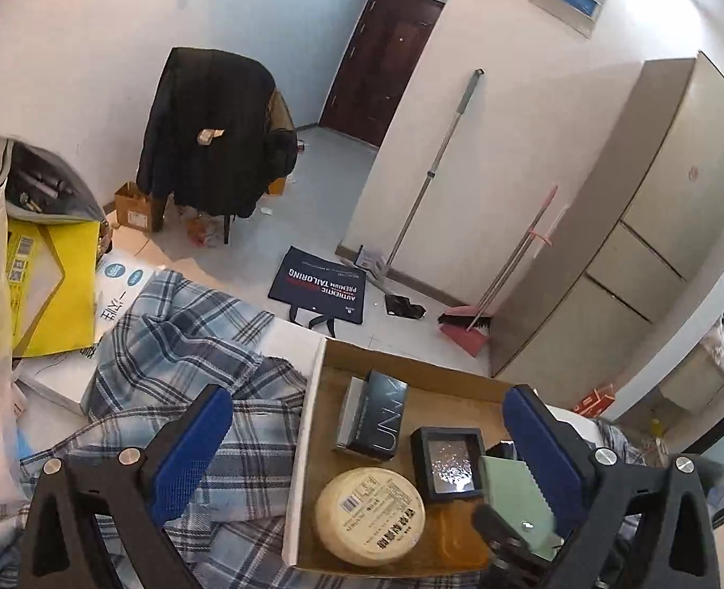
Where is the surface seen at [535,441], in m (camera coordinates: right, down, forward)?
(0.052, 0.045, 0.082)

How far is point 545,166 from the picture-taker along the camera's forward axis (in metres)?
1.241

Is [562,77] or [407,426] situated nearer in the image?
[407,426]

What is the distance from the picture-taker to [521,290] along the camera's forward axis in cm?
151.3

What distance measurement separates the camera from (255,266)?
148.8cm

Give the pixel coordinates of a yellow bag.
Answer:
[46,284]

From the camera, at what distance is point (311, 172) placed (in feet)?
8.435

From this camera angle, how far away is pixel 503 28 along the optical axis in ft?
3.125

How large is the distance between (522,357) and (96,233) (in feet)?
4.786

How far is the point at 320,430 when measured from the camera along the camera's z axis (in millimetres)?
244

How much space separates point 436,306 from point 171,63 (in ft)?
5.628

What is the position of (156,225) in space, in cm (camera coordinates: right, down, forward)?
(-102.9, -34.2, 136.7)

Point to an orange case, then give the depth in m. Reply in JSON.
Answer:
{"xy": [454, 534], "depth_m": 0.196}

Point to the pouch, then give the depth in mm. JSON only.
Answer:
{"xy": [515, 496], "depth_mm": 180}

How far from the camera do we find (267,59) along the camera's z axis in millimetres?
2018

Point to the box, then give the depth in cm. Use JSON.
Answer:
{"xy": [311, 412], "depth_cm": 21.4}

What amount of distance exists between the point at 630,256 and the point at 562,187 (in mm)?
522

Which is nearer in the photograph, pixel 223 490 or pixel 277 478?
pixel 223 490

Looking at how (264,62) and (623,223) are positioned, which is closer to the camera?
(623,223)

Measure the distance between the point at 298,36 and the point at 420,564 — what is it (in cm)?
324.2

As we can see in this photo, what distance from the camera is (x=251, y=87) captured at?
0.966 m
